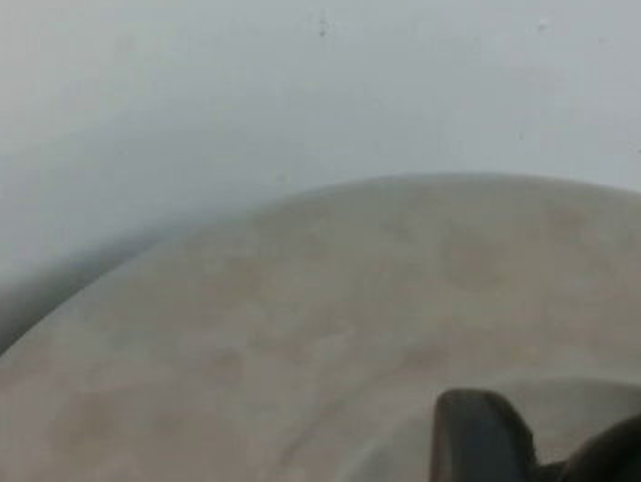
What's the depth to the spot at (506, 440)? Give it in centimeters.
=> 10 cm.
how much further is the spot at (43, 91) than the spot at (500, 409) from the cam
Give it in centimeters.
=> 7 cm.
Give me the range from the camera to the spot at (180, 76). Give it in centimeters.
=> 19 cm.
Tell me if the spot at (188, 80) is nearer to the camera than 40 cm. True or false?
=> True.
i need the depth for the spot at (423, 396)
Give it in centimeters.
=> 17 cm.
